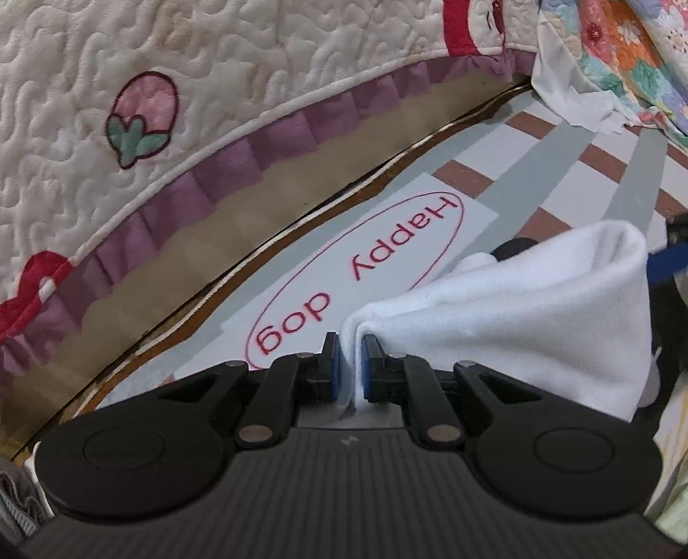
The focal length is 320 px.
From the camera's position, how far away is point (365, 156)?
0.378 metres

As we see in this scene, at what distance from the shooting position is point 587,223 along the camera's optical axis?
28.9cm

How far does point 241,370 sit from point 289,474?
44 mm

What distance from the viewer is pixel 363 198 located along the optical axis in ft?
1.230

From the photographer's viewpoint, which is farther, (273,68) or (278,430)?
(273,68)

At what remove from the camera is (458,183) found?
1.188 feet

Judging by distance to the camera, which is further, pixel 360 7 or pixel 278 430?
pixel 360 7

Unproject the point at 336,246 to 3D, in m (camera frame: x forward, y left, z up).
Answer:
(0.340, 0.011, 0.023)

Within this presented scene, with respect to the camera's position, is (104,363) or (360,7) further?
(104,363)

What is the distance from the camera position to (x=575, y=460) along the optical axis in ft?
0.139

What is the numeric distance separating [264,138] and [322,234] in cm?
12.4

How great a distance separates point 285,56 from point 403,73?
0.153 meters

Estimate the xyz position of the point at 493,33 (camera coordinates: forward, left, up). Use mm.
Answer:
(299, -189, 302)

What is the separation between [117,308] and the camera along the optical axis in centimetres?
27.5

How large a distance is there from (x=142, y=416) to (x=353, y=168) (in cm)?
35.9

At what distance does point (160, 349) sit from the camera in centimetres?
30.3

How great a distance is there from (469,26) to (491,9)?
0.047 meters

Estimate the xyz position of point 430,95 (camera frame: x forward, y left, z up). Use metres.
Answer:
(0.376, -0.112, 0.231)

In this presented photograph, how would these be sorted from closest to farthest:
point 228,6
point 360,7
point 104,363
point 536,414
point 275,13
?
point 536,414 → point 228,6 → point 275,13 → point 360,7 → point 104,363

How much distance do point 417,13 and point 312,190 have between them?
0.253 meters

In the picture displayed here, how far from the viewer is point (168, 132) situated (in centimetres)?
21.9

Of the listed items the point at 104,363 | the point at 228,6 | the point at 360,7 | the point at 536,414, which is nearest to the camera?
the point at 536,414

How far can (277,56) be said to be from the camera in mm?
236
